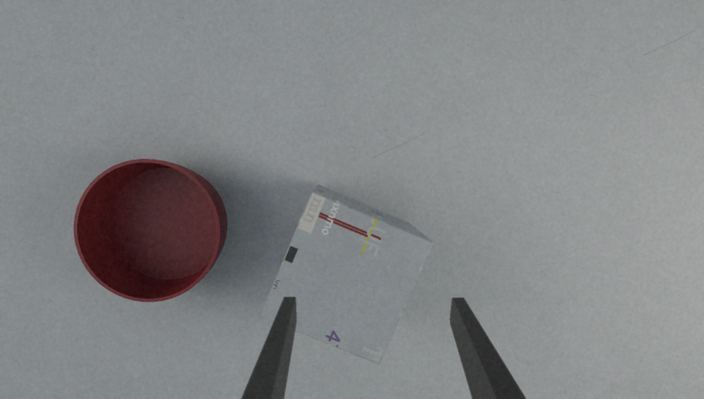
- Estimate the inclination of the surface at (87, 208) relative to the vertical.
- around 3°
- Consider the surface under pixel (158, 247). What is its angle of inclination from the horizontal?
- around 0°
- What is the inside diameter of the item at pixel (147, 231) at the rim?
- around 10cm
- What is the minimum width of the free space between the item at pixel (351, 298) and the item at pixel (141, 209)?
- around 5cm
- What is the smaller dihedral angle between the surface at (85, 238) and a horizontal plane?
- around 86°
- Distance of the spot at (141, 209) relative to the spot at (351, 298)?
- around 19cm
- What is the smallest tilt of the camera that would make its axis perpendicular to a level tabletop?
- around 5°
